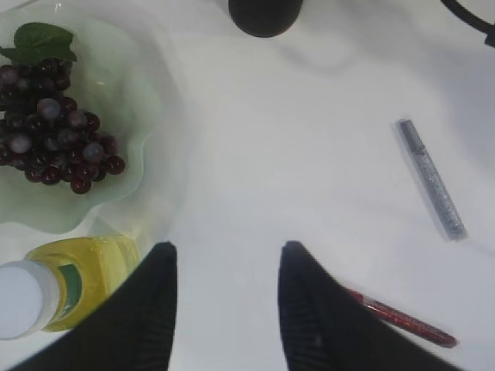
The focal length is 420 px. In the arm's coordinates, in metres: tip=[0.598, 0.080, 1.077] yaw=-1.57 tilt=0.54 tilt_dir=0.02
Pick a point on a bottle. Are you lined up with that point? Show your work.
Bottle: at (46, 292)
Where the gripper would land: (225, 244)
Error right in the picture ~ -0.097 m
Error up in the picture ~ -0.021 m
Picture right, in the arm's axes = (cos(yaw), sin(yaw)) = (cos(-1.57), sin(-1.57)) = (0.001, -1.000)
Picture up, in the arm's axes = (-sin(yaw), cos(yaw)) = (1.000, 0.001)
Move = error right * picture right + error up * picture up = -0.097 * (0.001, -1.000) + (-0.021) * (1.000, 0.001) = (-0.021, 0.097) m
Target = tip + move = (0.598, 0.080) + (-0.021, 0.097) = (0.577, 0.177) m
Distance to move = sqrt((-0.021)**2 + 0.097**2) = 0.099 m
Lined up (within 0.02 m)? 0.099 >= 0.02, so no
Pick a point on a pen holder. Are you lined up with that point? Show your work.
Pen holder: at (264, 6)
Where the gripper would land: (225, 244)
Error right in the picture ~ 0.035 m
Error up in the picture ~ 0.227 m
Picture right, in the arm's axes = (cos(yaw), sin(yaw)) = (cos(-1.57), sin(-1.57)) = (0.001, -1.000)
Picture up, in the arm's axes = (-sin(yaw), cos(yaw)) = (1.000, 0.001)
Move = error right * picture right + error up * picture up = 0.035 * (0.001, -1.000) + 0.227 * (1.000, 0.001) = (0.227, -0.035) m
Target = tip + move = (0.598, 0.080) + (0.227, -0.035) = (0.825, 0.045) m
Distance to move = sqrt(0.227**2 + (-0.035)**2) = 0.230 m
Lined up (within 0.02 m)? 0.230 >= 0.02, so no
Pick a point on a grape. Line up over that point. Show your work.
Grape: at (19, 144)
Where the gripper would land: (225, 244)
Error right in the picture ~ -0.178 m
Error up in the picture ~ 0.085 m
Picture right, in the arm's axes = (cos(yaw), sin(yaw)) = (cos(-1.57), sin(-1.57)) = (0.001, -1.000)
Picture up, in the arm's axes = (-sin(yaw), cos(yaw)) = (1.000, 0.001)
Move = error right * picture right + error up * picture up = -0.178 * (0.001, -1.000) + 0.085 * (1.000, 0.001) = (0.085, 0.178) m
Target = tip + move = (0.598, 0.080) + (0.085, 0.178) = (0.683, 0.258) m
Distance to move = sqrt(0.085**2 + 0.178**2) = 0.197 m
Lined up before moving (within 0.02 m)? 0.197 >= 0.02, so no
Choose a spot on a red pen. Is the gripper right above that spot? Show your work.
Red pen: at (396, 318)
Where the gripper would land: (225, 244)
Error right in the picture ~ 0.164 m
Error up in the picture ~ -0.065 m
Picture right, in the arm's axes = (cos(yaw), sin(yaw)) = (cos(-1.57), sin(-1.57)) = (0.001, -1.000)
Picture up, in the arm's axes = (-sin(yaw), cos(yaw)) = (1.000, 0.001)
Move = error right * picture right + error up * picture up = 0.164 * (0.001, -1.000) + (-0.065) * (1.000, 0.001) = (-0.065, -0.164) m
Target = tip + move = (0.598, 0.080) + (-0.065, -0.164) = (0.533, -0.084) m
Distance to move = sqrt((-0.065)**2 + (-0.164)**2) = 0.176 m
Lined up (within 0.02 m)? 0.176 >= 0.02, so no
